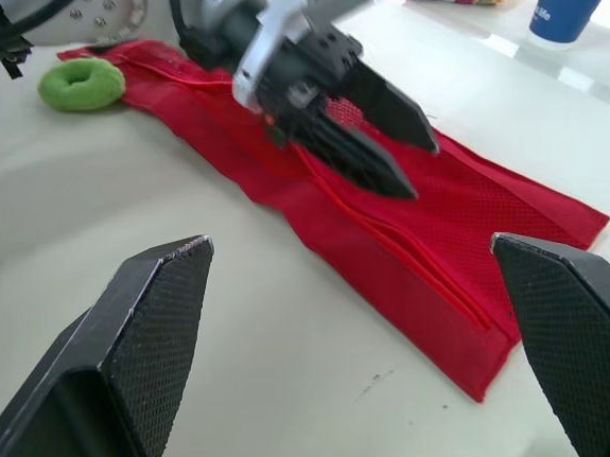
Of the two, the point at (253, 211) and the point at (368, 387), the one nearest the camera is the point at (368, 387).
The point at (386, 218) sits 11.1 in from the camera.
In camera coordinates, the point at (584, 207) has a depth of 12.1 in.
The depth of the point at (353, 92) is 10.6 in.
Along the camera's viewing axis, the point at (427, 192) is 12.0 in out.
